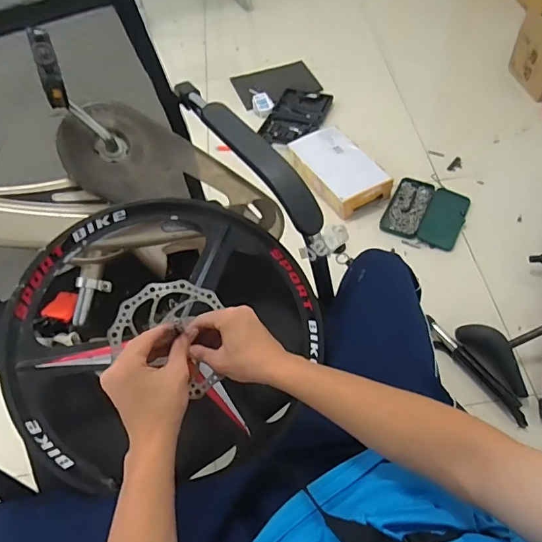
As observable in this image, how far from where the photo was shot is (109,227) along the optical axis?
653mm

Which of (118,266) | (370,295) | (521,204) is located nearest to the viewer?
(370,295)

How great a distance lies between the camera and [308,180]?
1516 mm

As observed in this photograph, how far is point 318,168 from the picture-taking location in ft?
4.890

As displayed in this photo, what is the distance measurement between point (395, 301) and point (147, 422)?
403 mm

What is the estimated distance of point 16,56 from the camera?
601mm

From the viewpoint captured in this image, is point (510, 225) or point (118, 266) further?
point (510, 225)

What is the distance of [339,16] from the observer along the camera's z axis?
2236 mm

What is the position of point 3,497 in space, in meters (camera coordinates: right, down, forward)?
(-0.322, 0.278, 0.559)

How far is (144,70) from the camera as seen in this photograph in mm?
730

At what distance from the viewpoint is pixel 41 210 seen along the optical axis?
2.215ft

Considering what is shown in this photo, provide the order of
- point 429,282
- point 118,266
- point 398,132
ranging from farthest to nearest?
point 398,132 > point 429,282 > point 118,266

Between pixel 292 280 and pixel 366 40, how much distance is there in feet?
6.189

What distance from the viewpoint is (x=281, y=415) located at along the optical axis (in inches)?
24.40

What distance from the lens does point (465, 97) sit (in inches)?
70.29

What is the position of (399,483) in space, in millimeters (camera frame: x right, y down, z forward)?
(131, 217, 423)

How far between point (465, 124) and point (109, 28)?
1393mm

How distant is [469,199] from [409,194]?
20.2 cm

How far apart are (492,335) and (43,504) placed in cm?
96.7

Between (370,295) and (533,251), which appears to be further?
(533,251)

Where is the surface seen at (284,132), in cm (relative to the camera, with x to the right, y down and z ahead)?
(6.0, -51.8, 171.3)

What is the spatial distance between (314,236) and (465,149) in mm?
1182

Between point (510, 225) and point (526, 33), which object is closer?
point (510, 225)
